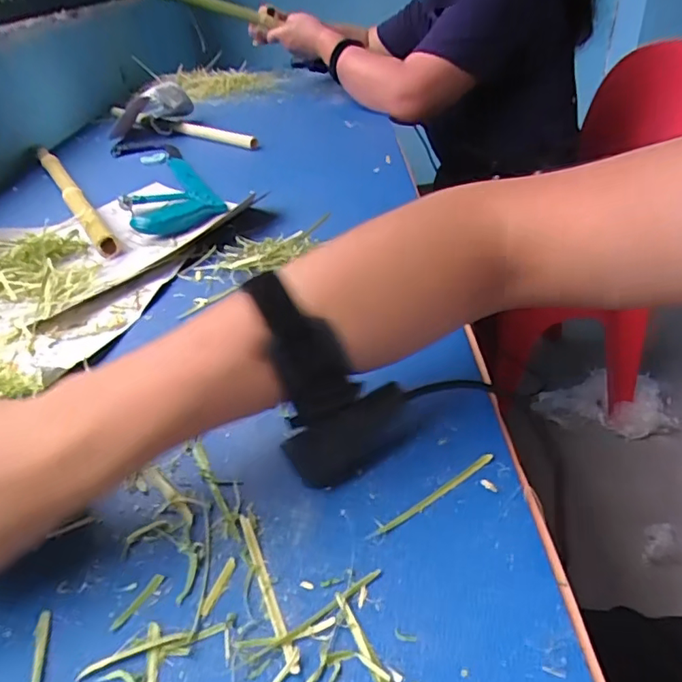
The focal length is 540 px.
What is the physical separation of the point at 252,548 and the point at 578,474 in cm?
123.7

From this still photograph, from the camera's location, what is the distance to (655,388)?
1362 mm

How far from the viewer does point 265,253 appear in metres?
0.50

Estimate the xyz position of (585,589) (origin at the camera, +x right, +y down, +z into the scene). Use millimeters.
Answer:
(510, 518, 1119)

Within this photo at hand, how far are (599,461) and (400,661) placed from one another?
1285 millimetres

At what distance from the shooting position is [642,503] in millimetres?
1260

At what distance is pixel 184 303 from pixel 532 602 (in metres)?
0.35

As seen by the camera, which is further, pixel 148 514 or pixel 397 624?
pixel 148 514

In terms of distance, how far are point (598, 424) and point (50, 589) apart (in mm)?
1398

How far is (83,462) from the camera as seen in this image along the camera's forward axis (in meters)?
0.24

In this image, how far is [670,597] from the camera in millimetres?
1098

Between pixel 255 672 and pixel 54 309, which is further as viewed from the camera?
pixel 54 309

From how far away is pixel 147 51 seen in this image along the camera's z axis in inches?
46.89

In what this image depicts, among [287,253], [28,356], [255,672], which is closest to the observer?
[255,672]

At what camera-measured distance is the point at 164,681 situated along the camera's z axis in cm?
22.0

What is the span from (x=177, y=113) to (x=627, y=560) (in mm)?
1264

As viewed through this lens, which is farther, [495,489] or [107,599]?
[495,489]

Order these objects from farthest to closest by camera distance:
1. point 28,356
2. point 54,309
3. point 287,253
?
1. point 287,253
2. point 54,309
3. point 28,356

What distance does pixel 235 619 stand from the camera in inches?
9.33

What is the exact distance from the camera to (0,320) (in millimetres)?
453

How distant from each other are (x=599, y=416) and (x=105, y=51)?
1.47 metres

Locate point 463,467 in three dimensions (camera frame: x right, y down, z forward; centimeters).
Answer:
(6.7, 7.0, 29.5)

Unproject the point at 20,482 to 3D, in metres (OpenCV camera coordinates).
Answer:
(-0.136, 0.060, 0.228)
